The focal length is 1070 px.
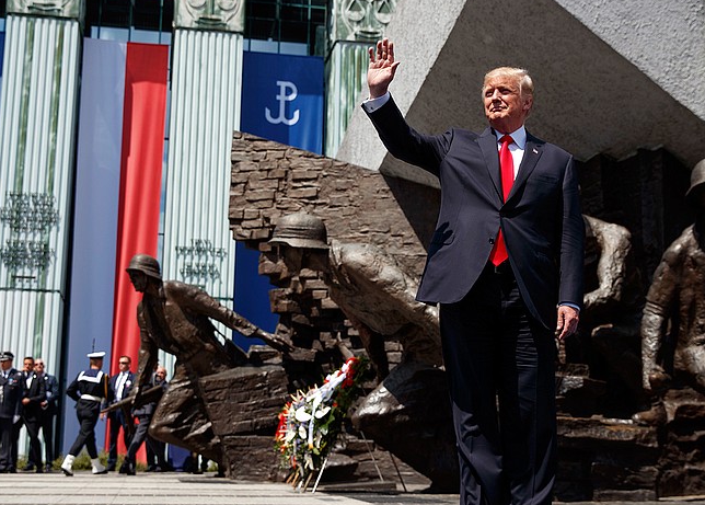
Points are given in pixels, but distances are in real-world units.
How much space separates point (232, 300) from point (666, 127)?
1286cm

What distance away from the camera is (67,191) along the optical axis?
20.4 metres

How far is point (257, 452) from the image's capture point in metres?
11.0

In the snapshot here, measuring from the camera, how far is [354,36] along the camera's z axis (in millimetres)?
21866

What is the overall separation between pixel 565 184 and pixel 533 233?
243 mm

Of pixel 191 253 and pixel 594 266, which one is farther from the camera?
pixel 191 253

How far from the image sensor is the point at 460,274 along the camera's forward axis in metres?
3.50

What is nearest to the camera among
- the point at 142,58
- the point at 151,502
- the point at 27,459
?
the point at 151,502

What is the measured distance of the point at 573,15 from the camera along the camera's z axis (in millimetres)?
7550

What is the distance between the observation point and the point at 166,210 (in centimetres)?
2049

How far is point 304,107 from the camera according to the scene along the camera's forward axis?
21299mm

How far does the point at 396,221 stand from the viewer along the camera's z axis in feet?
37.9

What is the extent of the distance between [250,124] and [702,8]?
14.0 metres

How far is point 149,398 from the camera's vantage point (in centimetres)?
1310

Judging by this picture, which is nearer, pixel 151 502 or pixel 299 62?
pixel 151 502

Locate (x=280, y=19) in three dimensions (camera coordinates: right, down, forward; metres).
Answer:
(-1.62, -5.28, 24.13)

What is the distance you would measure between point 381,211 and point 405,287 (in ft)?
15.2

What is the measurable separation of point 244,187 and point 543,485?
8.77 metres

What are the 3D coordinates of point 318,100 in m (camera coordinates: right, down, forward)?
(-0.69, -3.05, 21.38)

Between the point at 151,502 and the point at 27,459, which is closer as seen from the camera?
the point at 151,502

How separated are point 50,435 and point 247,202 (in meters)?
6.80

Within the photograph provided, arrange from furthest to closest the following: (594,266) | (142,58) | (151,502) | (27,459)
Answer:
1. (142,58)
2. (27,459)
3. (594,266)
4. (151,502)

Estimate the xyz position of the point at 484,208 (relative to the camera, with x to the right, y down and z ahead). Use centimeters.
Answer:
(44, -15, 358)
